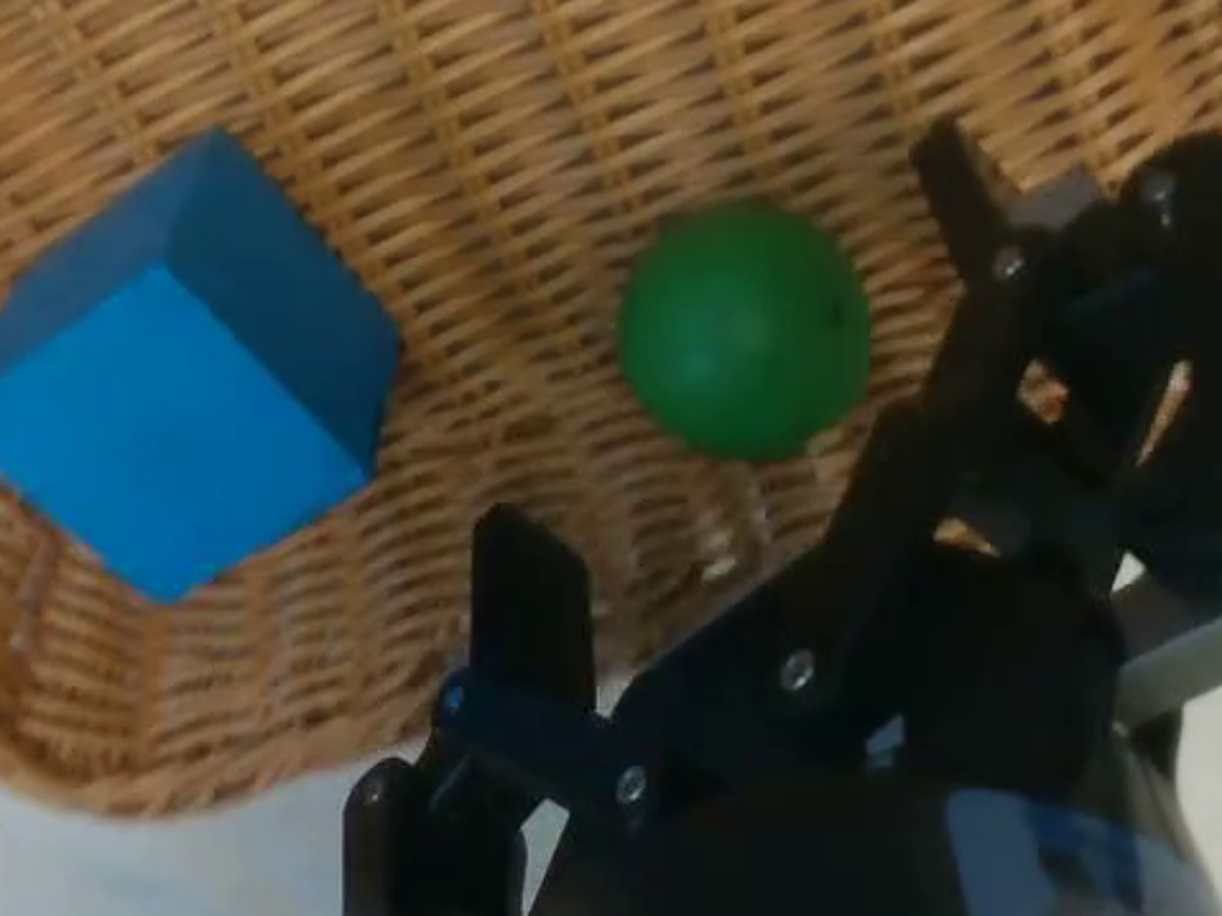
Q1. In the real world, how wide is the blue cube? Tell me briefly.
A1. The blue cube: about 6.7 cm.

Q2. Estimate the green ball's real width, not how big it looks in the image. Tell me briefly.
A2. Close to 4.2 cm.

